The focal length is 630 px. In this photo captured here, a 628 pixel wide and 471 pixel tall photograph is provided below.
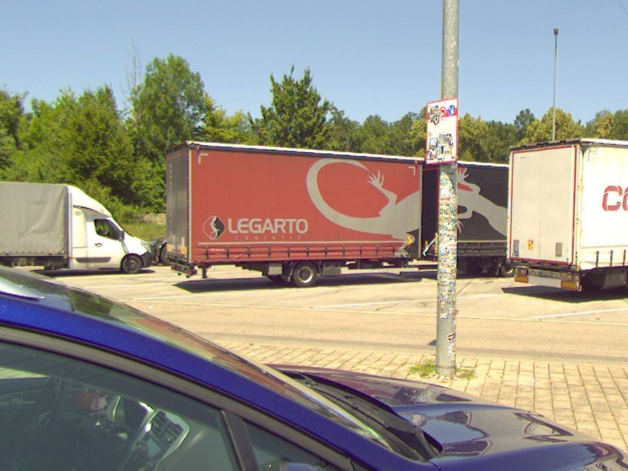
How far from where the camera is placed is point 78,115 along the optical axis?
127ft

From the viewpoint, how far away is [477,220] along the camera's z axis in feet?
72.5

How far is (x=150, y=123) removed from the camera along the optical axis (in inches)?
1632

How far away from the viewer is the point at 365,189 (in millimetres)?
20060

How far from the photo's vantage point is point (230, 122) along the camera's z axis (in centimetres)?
4479

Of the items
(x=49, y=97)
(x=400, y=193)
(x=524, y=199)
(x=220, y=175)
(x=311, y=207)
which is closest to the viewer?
(x=524, y=199)

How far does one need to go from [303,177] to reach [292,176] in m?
0.39

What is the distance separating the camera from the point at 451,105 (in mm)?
6355

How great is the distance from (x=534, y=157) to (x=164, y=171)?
10.8 meters

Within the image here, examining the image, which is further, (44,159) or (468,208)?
(44,159)

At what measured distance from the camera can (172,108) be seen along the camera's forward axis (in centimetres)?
4136

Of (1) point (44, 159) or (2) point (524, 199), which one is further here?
(1) point (44, 159)

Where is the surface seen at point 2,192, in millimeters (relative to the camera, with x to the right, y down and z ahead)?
(-10372, -1368, 22172)

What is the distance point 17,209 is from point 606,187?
18739 mm

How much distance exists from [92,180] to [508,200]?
2383cm

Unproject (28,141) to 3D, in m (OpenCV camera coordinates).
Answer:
(-19.45, -6.20, 45.36)

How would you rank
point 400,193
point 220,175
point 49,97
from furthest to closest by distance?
point 49,97, point 400,193, point 220,175

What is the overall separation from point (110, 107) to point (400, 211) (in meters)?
32.3

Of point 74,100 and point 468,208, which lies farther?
point 74,100

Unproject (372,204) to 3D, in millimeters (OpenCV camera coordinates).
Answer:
(1893, -950, 20184)

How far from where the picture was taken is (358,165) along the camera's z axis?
65.3ft

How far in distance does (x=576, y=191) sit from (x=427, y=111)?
10312mm

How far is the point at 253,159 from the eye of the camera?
60.4 feet
